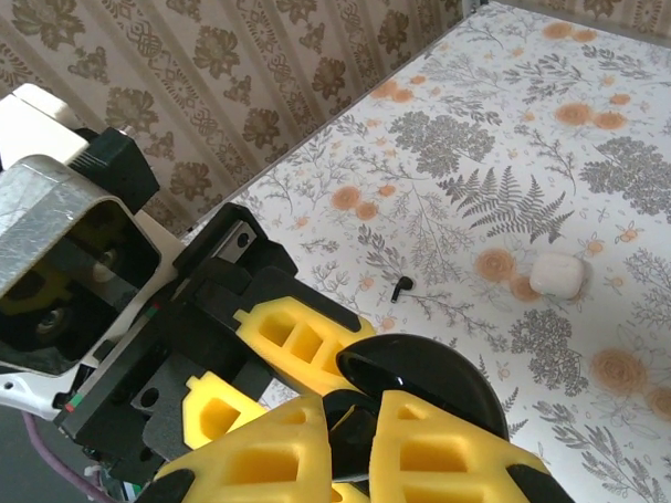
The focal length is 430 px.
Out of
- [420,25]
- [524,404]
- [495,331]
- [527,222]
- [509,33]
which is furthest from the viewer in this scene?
[420,25]

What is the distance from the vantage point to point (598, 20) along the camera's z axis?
2.052 ft

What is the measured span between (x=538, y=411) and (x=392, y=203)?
0.29 meters

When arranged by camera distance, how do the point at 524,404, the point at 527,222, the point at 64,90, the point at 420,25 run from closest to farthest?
1. the point at 524,404
2. the point at 527,222
3. the point at 64,90
4. the point at 420,25

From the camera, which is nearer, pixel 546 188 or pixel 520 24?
pixel 546 188

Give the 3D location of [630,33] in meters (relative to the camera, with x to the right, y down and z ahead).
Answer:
(0.414, -0.305, 0.591)

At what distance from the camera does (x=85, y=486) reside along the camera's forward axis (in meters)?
0.35

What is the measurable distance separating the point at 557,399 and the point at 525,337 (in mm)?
61

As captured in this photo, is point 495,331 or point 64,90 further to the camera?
point 64,90

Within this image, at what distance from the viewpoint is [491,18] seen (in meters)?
0.69

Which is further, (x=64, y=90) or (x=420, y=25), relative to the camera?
(x=420, y=25)

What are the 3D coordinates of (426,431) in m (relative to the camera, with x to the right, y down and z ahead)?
(0.015, 0.031, 0.073)

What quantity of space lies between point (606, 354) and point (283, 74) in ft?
1.87

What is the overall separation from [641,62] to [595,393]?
1.451 feet

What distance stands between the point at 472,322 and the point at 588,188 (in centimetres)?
20.4

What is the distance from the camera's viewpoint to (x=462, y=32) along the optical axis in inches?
27.56

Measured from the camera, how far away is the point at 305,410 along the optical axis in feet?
0.27

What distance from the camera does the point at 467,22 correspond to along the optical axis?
711 millimetres

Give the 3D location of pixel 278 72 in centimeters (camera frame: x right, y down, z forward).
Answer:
(-8.8, -27.5, 66.3)

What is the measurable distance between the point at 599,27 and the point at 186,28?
0.58 m

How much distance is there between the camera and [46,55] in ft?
1.62

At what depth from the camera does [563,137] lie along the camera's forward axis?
519mm

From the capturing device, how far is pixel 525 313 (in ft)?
1.37
